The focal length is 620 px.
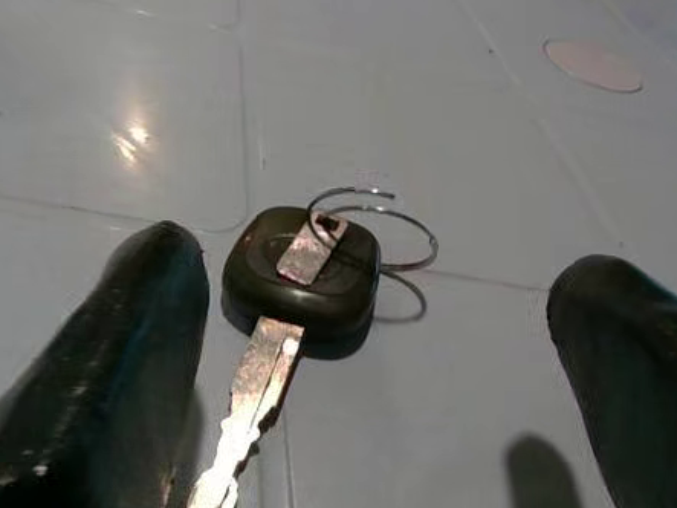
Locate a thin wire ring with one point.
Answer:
(434, 242)

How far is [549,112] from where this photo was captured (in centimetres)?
24.3

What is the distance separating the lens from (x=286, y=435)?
0.118 meters

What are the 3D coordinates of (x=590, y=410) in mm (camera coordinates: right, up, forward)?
(37, -23, 89)

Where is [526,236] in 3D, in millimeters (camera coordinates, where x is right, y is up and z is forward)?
(55, 5, 180)

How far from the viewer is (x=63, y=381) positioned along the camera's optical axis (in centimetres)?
6.2

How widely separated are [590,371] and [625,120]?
0.200 metres

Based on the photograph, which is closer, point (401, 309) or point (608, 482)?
point (608, 482)

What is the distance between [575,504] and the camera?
120mm

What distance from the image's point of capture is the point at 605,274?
89 mm

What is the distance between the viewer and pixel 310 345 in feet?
0.440

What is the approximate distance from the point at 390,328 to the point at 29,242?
8.3 centimetres

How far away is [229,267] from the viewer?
0.133 m

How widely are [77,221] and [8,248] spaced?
1.6 centimetres

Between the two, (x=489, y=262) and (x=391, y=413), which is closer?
(x=391, y=413)

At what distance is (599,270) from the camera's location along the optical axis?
0.299 feet

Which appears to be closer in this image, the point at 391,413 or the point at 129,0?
the point at 391,413

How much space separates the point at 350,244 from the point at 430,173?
6.1 centimetres
